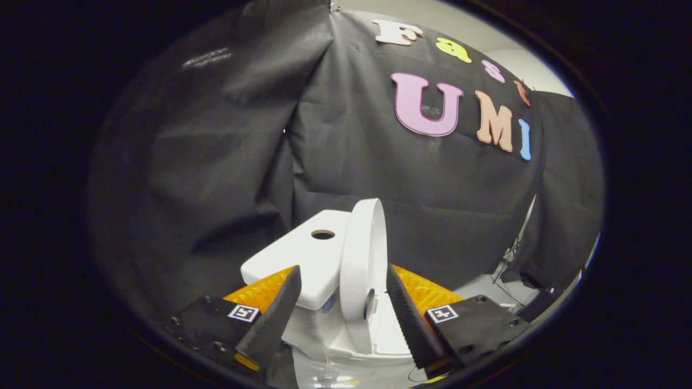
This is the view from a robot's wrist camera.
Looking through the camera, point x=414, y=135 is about 0.607 metres away.
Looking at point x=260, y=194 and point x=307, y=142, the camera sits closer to point x=260, y=194.
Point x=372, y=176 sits 0.649 metres from the camera.
